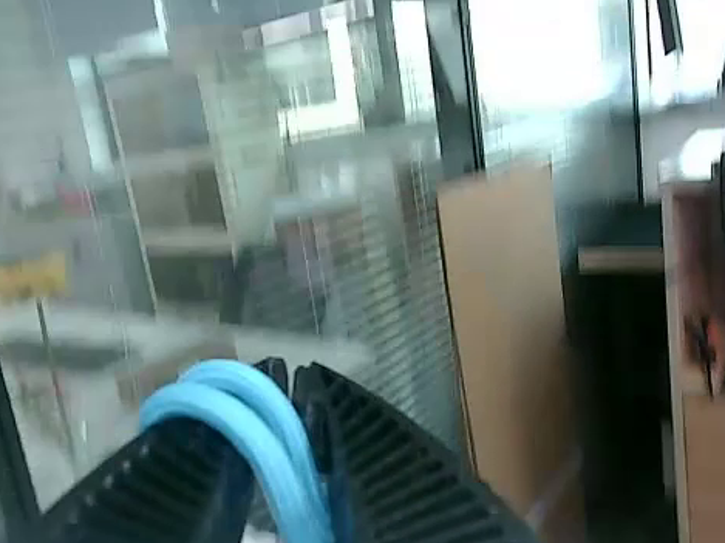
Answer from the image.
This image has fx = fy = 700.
What depth does the camera see the surface at (496,252) at (feet)?
=> ~4.1 ft.
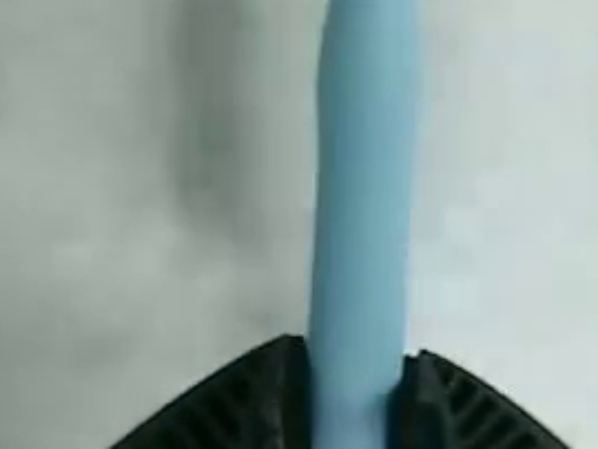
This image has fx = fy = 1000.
What depth does the camera see the surface at (269,49) at (feet)?
=> ~0.5 ft.
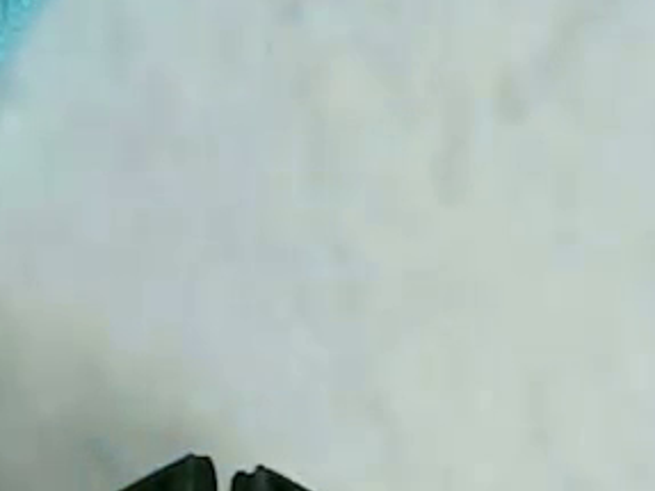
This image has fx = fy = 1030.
What depth does the camera see the surface at (302,389) at (feet)?
=> ~0.5 ft.
